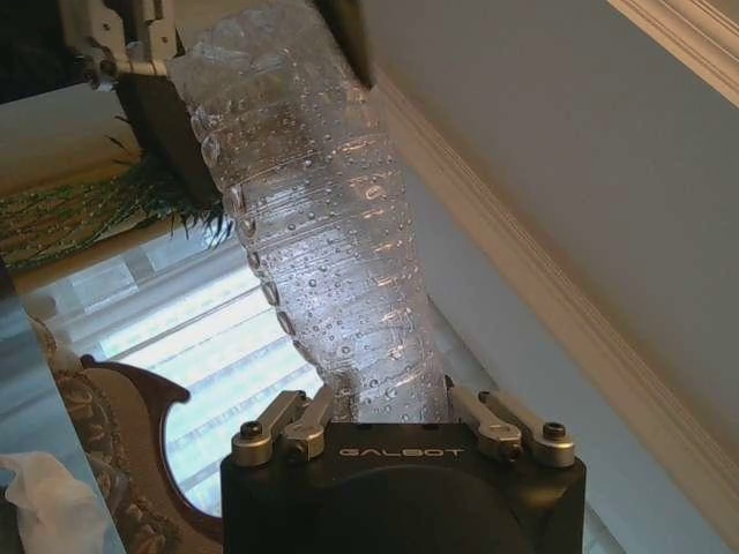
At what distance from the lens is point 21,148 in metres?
2.443

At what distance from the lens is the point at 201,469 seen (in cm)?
224.5

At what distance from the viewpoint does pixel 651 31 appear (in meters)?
1.322

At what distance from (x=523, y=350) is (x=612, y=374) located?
391 mm

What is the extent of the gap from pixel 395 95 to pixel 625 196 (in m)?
1.293

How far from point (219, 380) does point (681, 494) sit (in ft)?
7.013

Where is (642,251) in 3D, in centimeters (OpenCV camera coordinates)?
(102.0, -11.0, 165.3)

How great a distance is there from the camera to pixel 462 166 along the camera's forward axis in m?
2.217

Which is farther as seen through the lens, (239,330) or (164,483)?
(239,330)

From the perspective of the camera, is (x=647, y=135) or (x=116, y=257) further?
(x=116, y=257)

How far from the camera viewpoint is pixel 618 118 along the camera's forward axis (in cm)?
150.4

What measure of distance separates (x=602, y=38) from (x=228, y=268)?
2199 millimetres

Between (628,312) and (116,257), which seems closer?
(628,312)

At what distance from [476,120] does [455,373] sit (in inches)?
56.68

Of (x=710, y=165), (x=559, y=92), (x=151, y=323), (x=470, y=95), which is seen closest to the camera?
(x=710, y=165)

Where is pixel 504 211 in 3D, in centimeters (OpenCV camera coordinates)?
(65.2, -32.5, 212.5)

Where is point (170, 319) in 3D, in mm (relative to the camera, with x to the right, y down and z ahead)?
(-1109, 219, 2563)

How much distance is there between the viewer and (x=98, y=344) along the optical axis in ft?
7.981

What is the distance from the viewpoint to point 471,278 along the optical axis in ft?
7.267

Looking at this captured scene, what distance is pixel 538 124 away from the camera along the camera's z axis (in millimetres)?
1785

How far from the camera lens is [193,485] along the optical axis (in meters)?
2.208

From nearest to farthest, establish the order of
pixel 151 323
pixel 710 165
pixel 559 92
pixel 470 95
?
1. pixel 710 165
2. pixel 559 92
3. pixel 470 95
4. pixel 151 323

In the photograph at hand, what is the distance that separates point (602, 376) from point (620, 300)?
0.321m
